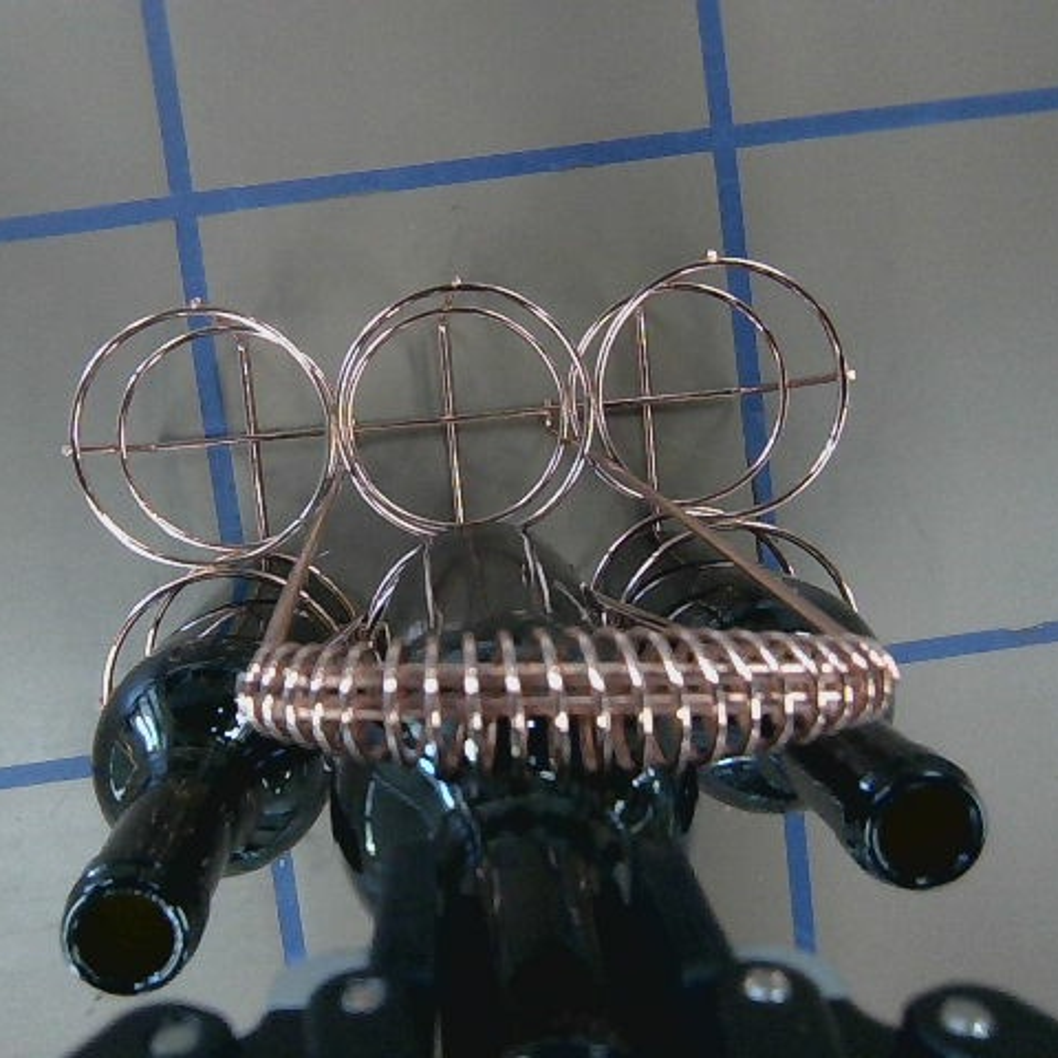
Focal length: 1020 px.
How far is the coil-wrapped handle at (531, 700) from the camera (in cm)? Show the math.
True span ≈ 9.3 cm
Edges: (239, 705), (893, 695)
Span in pixels = √((893 − 239)² + (705 − 695)²) = 654 px
Distance = focal length × true span / span in pixels = 1020 × 9.3 / 654 = 14.5 cm
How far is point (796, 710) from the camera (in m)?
0.14
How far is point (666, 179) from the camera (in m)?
0.44
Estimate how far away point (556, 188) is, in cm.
44.2
